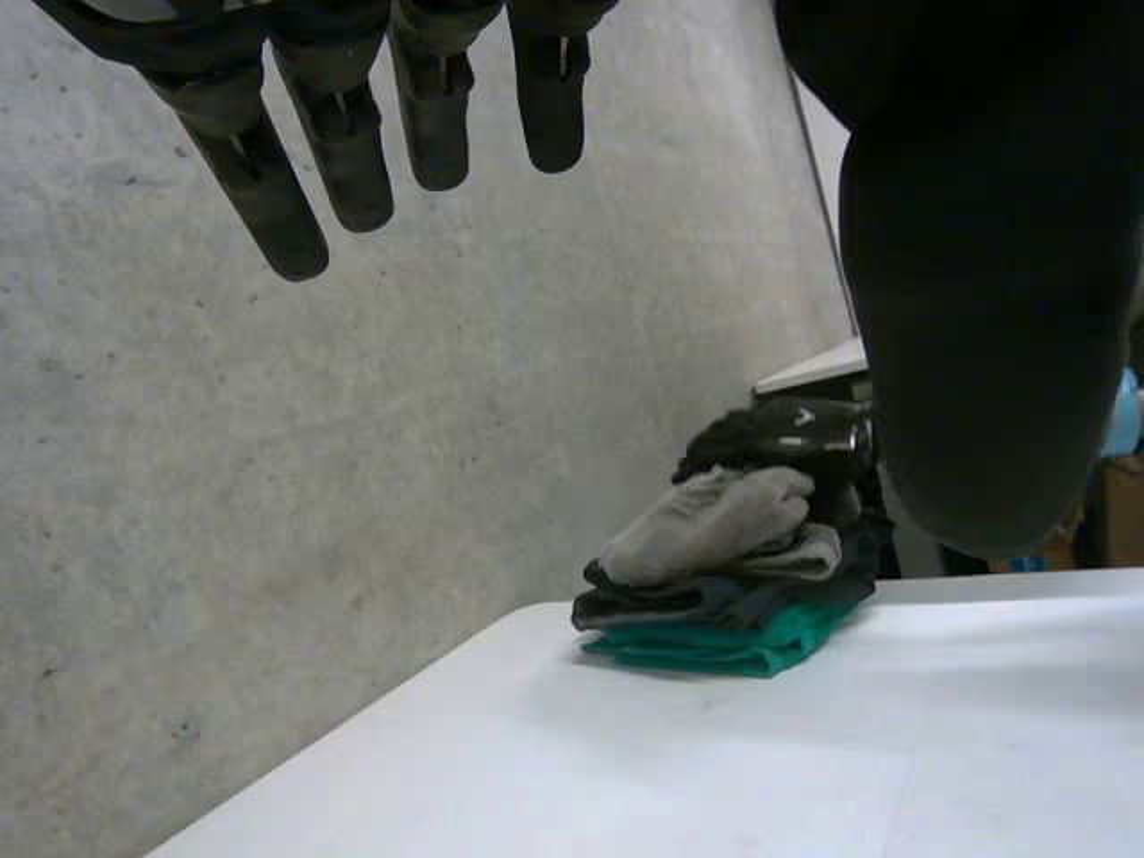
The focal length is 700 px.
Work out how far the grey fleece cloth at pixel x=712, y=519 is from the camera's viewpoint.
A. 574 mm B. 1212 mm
A.
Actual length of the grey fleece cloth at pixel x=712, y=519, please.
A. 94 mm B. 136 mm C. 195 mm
C.
